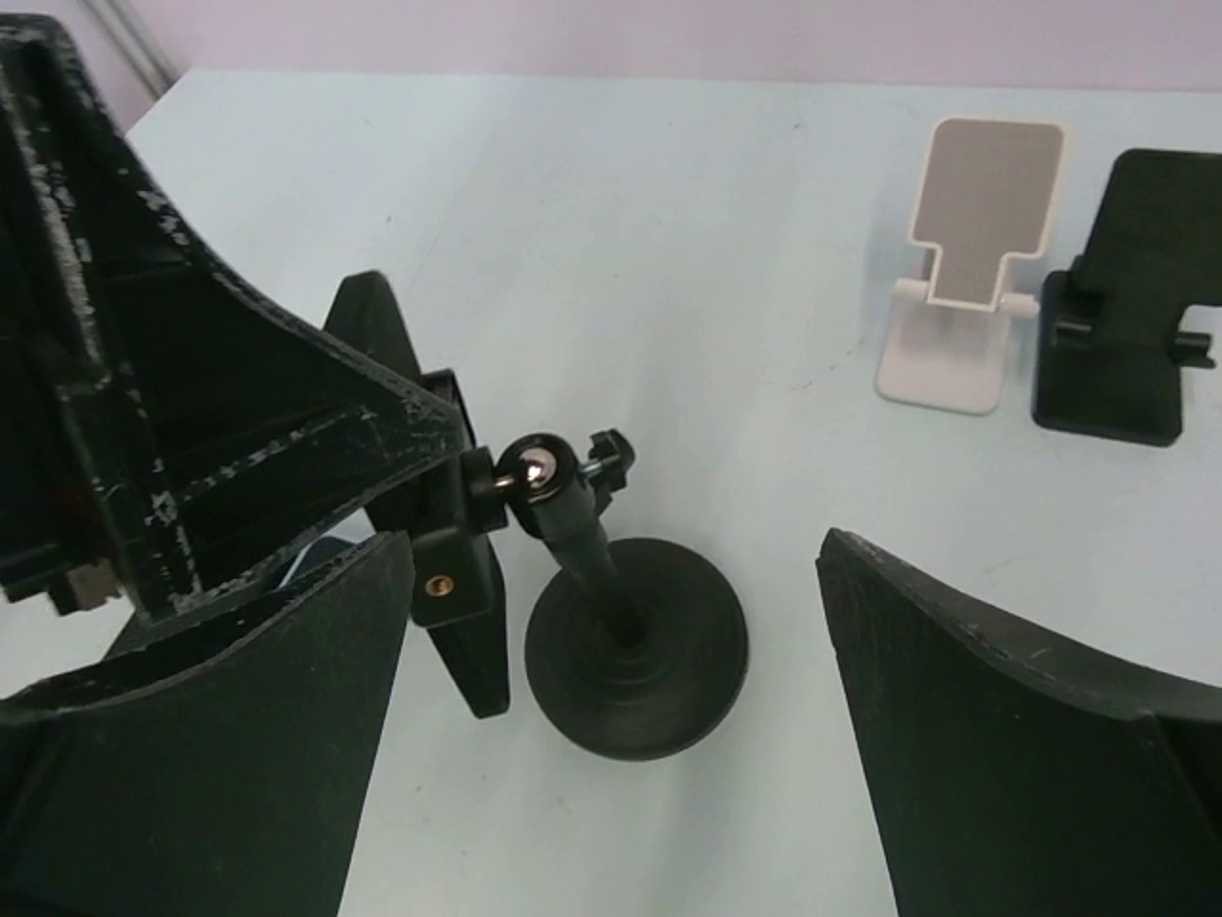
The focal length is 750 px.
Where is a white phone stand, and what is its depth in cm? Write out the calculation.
Position in the image: (982, 218)
Endpoints: (944, 408), (1001, 121)
Apparent size = √((1001 − 944)² + (408 − 121)²) = 293 px
True size ≈ 14.8 cm
Distance from the camera = focal length × true size ÷ apparent size = 750 × 14.8 ÷ 293 = 37.9 cm
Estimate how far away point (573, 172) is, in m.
0.59
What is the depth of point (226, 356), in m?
0.15
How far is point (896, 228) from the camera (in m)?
0.50
